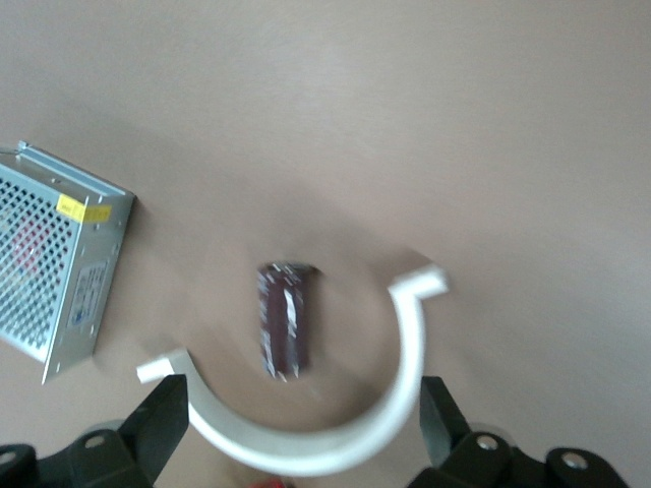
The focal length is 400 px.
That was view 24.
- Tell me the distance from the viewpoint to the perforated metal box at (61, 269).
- 23.3cm
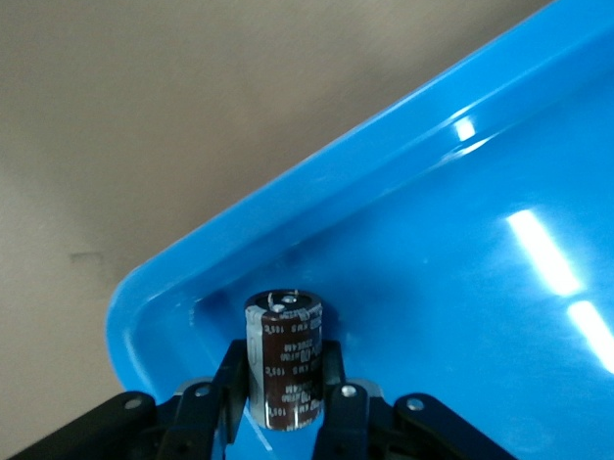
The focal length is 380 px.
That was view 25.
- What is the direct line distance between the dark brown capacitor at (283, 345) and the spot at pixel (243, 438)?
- 7.0cm
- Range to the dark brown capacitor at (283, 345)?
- 13.5cm
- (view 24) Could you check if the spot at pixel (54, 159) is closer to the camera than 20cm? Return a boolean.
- false
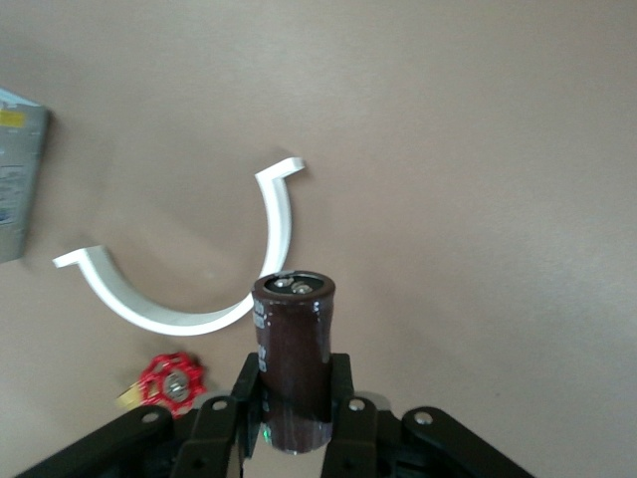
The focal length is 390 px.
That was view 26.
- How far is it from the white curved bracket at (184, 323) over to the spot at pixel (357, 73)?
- 21.4cm
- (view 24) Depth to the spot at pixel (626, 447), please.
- 21.0cm
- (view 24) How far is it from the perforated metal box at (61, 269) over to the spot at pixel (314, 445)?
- 18.7cm
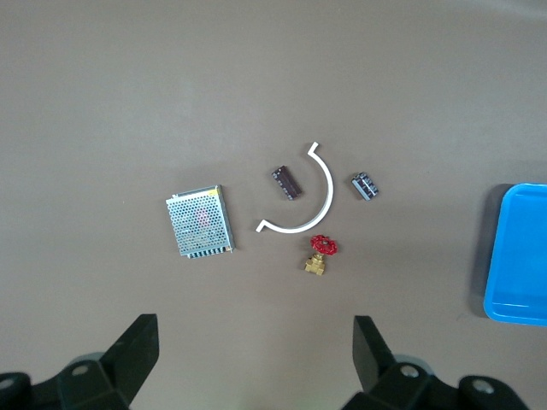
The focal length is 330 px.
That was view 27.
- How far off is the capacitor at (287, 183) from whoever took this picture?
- 61.1cm
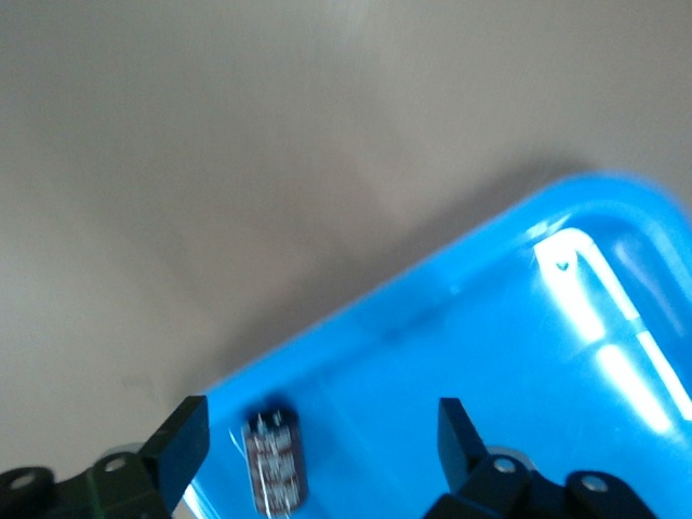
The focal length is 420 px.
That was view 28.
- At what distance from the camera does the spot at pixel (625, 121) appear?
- 17.6cm
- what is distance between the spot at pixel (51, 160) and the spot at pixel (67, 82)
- 4.3cm
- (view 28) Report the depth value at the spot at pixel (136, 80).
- 21.3cm
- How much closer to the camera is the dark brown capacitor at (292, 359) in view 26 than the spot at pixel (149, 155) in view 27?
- 51.0cm
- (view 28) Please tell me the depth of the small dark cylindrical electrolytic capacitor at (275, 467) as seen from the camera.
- 20.9cm
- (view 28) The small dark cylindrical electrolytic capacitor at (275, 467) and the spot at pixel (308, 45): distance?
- 20.5cm
